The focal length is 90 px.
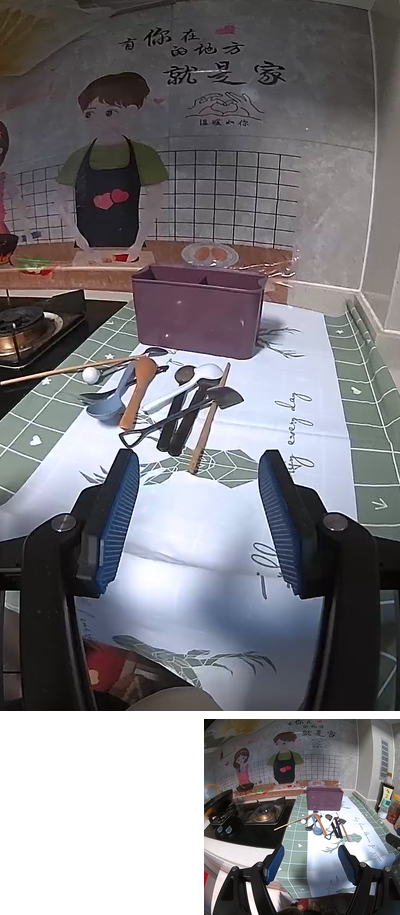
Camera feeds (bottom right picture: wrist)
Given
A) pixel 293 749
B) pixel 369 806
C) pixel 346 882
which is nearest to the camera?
pixel 346 882

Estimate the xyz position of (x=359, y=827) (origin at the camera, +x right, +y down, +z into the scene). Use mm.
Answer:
(247, 45, 345)

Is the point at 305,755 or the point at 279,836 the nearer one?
the point at 279,836

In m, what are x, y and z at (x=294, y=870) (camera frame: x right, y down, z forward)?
(-0.024, 0.141, 0.218)

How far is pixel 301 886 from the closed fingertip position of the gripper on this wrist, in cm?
17.5

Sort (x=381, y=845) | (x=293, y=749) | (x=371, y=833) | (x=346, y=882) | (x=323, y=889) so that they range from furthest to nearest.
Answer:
(x=293, y=749)
(x=371, y=833)
(x=381, y=845)
(x=323, y=889)
(x=346, y=882)

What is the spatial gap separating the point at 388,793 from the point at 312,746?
22.33 inches

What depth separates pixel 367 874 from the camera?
0.162ft

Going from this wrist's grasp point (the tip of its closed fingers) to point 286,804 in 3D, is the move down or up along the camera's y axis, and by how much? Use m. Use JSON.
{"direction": "up", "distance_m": 0.115}

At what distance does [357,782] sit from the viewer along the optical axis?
580 mm

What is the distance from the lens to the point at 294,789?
2.215 ft

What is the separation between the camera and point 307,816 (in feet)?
1.401

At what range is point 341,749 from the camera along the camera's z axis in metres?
0.481

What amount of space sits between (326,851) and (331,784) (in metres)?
0.529

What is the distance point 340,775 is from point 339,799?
0.285 meters

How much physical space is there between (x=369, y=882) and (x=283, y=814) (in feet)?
1.480

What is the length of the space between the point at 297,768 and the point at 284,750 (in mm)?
167

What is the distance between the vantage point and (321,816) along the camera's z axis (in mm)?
443

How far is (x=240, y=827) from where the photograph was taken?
0.398m

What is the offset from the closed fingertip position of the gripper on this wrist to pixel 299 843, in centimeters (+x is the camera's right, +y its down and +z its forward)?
(-2.3, 4.9, 17.9)

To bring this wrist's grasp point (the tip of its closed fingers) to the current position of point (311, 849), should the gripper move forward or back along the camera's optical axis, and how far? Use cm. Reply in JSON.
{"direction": "forward", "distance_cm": 15.2}

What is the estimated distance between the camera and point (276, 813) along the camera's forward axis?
47.7 centimetres

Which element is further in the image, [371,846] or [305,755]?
[305,755]

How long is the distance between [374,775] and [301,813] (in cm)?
48.7

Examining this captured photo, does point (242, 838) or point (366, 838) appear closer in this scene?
point (366, 838)

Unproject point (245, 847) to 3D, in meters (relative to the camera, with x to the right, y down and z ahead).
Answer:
(-0.220, 0.112, 0.298)

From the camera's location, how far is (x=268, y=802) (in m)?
0.626
